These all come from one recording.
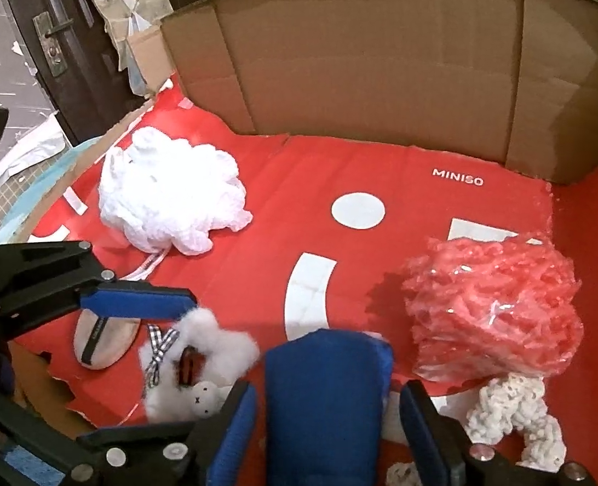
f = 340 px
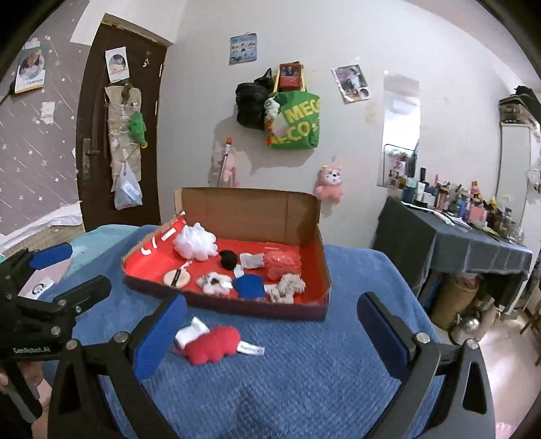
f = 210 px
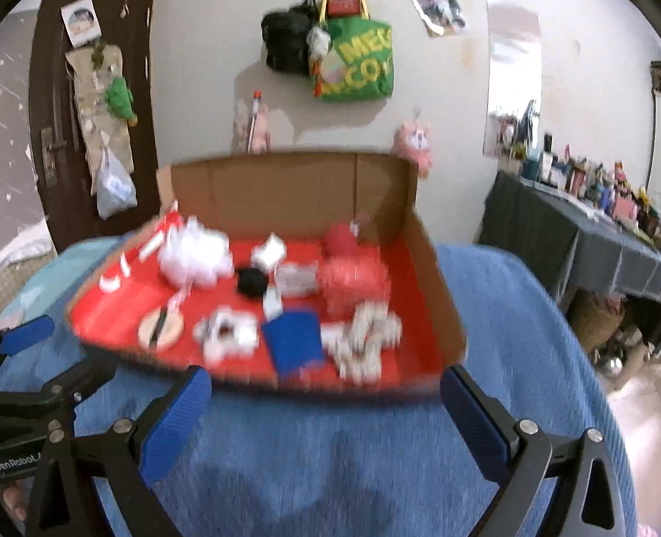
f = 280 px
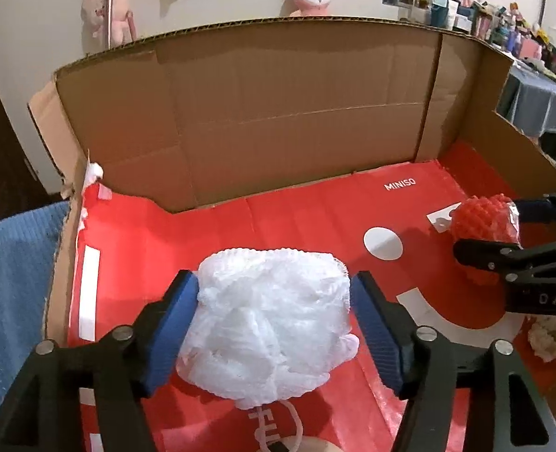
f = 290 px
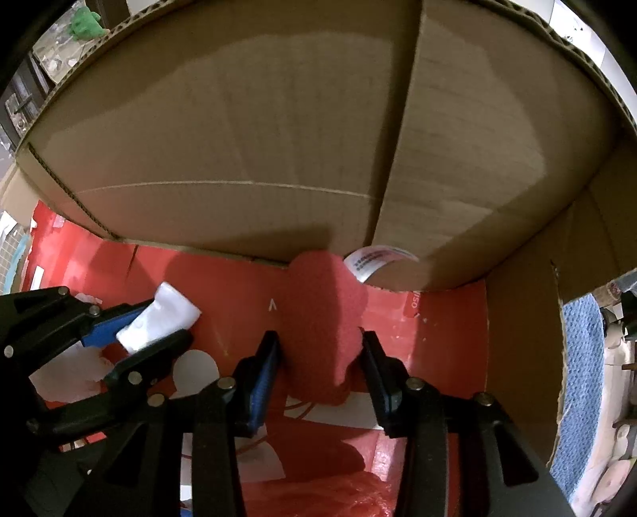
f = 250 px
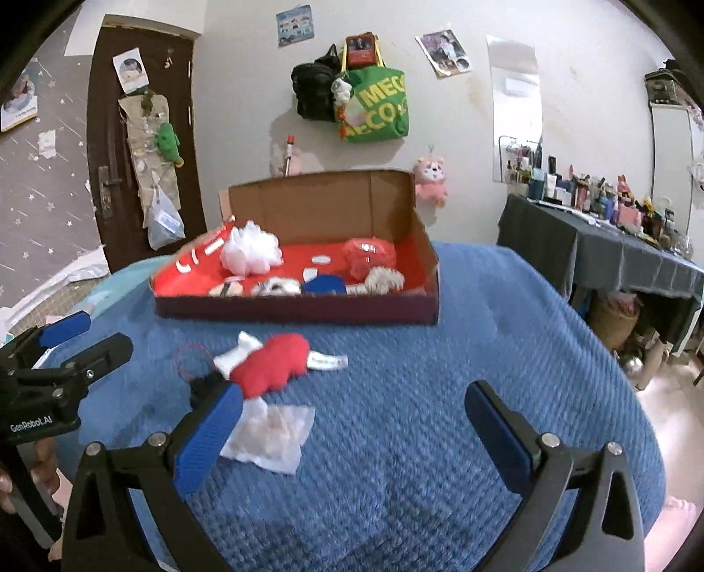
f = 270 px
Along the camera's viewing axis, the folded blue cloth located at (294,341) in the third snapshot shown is 22.9 cm out.
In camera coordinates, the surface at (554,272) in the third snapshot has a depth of 64.5 cm.
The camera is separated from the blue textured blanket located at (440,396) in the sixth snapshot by 19.2 cm.
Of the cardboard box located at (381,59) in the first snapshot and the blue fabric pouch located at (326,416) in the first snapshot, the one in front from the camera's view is the blue fabric pouch.
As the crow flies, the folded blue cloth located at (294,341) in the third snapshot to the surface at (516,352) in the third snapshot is 22.1 cm.
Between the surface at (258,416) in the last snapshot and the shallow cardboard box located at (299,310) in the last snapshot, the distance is 12.1 cm.
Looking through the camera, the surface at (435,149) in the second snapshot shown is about 106.0 cm away.
